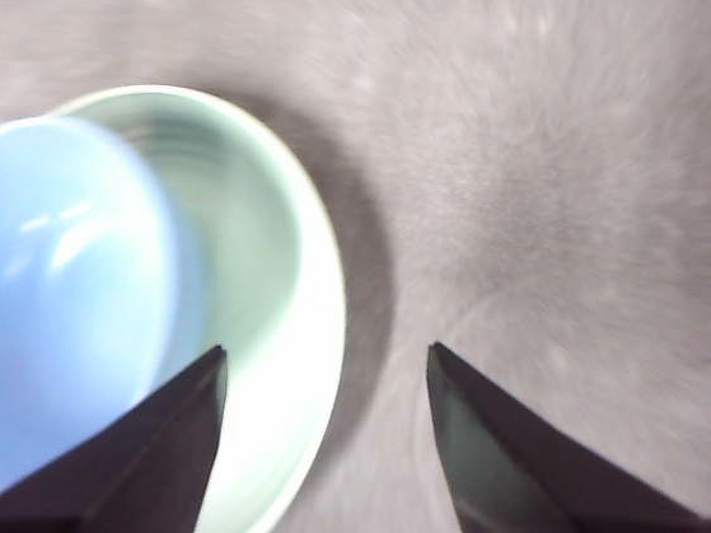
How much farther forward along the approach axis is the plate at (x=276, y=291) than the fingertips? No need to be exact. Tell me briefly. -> Approx. 0.10 m.
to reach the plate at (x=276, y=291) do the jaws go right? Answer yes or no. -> no
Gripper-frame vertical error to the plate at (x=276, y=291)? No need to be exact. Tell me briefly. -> It's 0.04 m down in the gripper's frame.
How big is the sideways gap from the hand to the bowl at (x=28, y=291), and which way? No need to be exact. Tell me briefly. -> 0.13 m left, approximately.
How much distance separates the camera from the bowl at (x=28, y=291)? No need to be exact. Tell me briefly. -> It's roughly 0.25 m from the lens.
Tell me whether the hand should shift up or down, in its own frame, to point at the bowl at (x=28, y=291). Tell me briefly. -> It's down in the gripper's frame.
